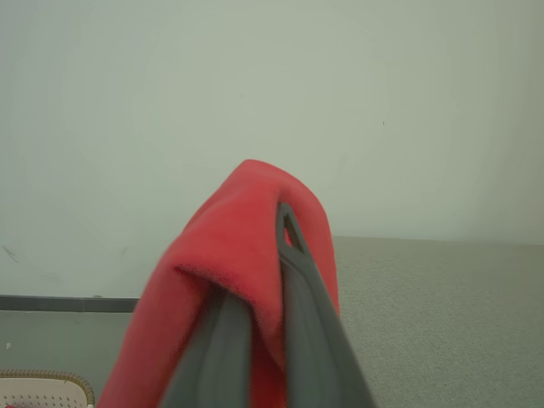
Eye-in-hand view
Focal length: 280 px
- pixel (508, 16) camera depth: 55.7 centimetres
- pixel (40, 177) camera depth: 53.9 centimetres
- pixel (351, 131) camera depth: 61.5 centimetres
- pixel (8, 86) camera depth: 46.1 centimetres
